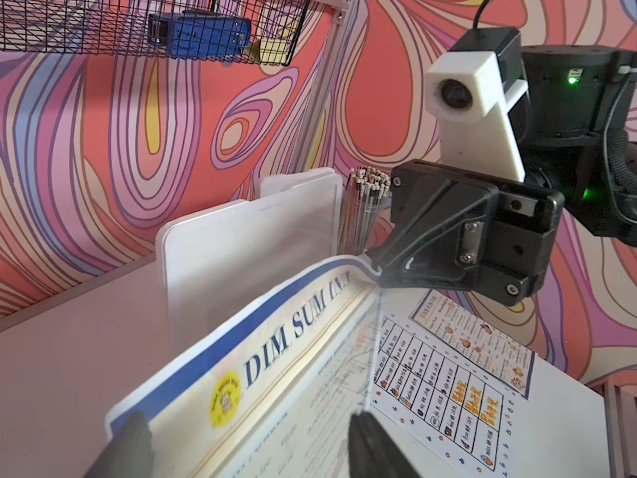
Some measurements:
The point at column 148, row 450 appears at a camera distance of 9 cm.
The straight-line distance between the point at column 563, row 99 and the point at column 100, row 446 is 51 cm.
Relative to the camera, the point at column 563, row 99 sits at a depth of 30 cm.
